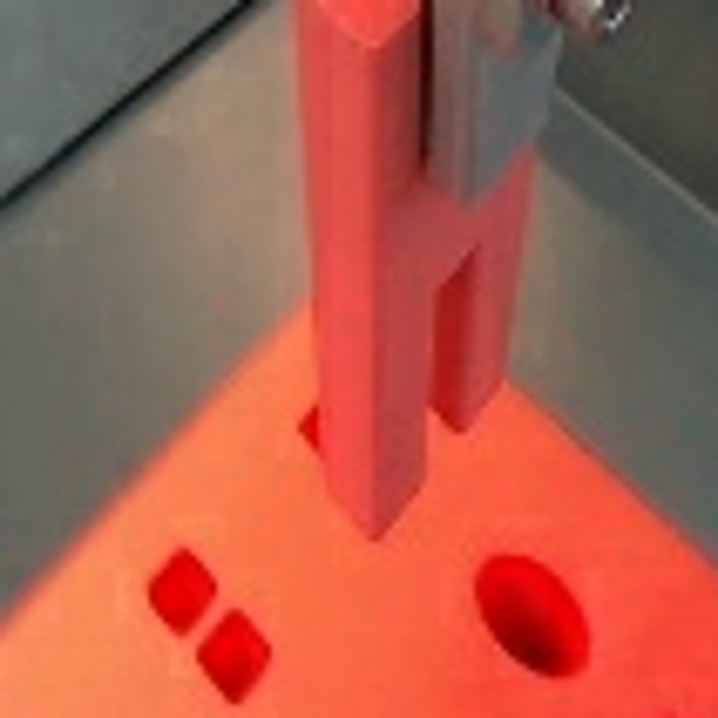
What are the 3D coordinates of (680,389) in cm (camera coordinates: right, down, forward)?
(13.1, 0.9, 42.9)

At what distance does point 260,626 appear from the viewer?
333 mm

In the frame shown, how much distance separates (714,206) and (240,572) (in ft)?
0.84

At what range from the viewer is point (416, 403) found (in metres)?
0.19

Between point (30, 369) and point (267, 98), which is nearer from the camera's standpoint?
point (30, 369)

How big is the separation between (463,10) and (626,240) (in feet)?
1.18

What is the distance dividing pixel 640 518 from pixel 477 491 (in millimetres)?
53

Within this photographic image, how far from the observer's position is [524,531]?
1.133 feet

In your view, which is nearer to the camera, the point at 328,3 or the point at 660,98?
the point at 328,3

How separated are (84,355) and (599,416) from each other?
0.21 metres

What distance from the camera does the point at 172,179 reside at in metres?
0.49

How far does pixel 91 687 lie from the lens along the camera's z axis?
32.6 centimetres

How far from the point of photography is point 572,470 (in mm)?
355

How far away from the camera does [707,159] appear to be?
18.28 inches

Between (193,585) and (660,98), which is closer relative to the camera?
(193,585)

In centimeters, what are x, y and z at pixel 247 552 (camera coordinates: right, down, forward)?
(-3.6, 4.7, 34.6)

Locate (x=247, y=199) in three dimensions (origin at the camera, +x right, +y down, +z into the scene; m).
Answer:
(-0.051, -0.055, 0.481)

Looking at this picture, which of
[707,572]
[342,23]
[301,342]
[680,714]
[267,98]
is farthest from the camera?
[267,98]

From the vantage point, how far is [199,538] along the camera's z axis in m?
0.35

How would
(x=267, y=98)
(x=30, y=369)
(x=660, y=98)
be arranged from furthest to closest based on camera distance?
(x=267, y=98) → (x=660, y=98) → (x=30, y=369)

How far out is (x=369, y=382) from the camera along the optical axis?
0.571 feet

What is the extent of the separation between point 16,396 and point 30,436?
17 mm

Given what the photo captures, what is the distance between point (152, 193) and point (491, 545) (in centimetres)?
22.2
